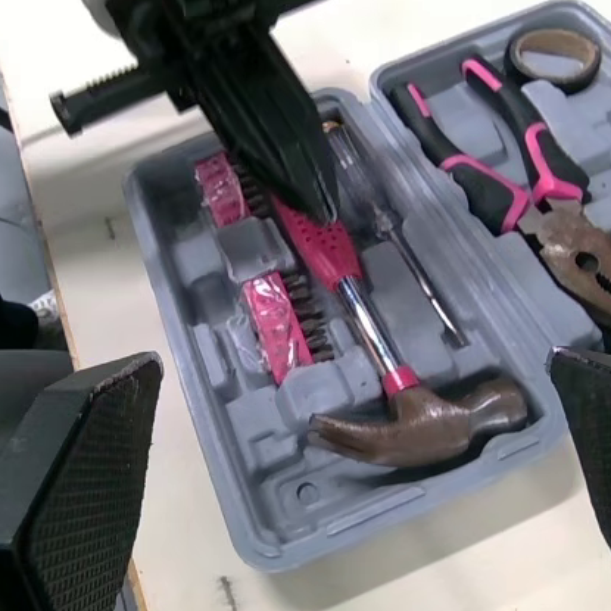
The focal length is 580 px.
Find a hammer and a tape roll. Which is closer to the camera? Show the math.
Hammer: pixel (429, 429), depth ≈ 19.2 cm
Tape roll: pixel (570, 43), depth ≈ 28.4 cm
Comparison: 19.2 < 28.4
Closer: hammer
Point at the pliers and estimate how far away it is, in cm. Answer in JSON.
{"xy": [576, 252], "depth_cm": 22.3}
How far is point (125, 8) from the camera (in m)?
0.18
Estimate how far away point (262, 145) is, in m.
0.19
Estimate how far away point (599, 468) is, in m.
0.09
